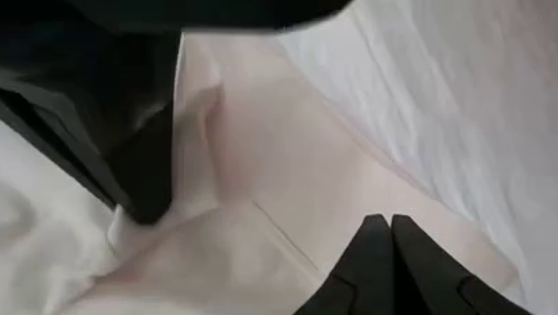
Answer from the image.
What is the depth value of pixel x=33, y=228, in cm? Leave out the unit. 17.0
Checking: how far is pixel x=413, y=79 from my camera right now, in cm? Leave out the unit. 17.6
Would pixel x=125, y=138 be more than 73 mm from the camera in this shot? Yes
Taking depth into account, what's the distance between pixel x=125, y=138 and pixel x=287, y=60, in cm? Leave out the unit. 8.4
